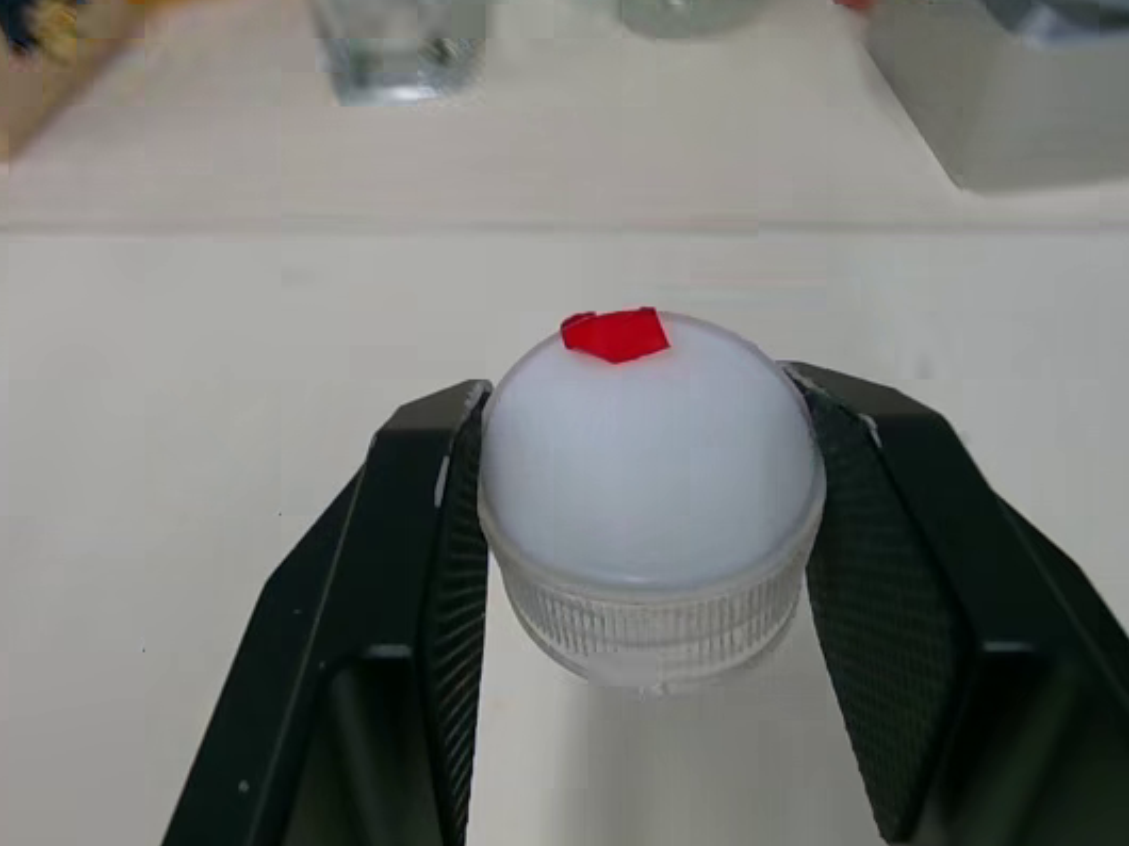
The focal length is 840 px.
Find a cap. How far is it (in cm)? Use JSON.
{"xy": [650, 482], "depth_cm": 7.8}
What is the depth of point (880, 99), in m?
0.32
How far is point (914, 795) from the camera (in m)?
0.07
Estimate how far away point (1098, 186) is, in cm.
27.1
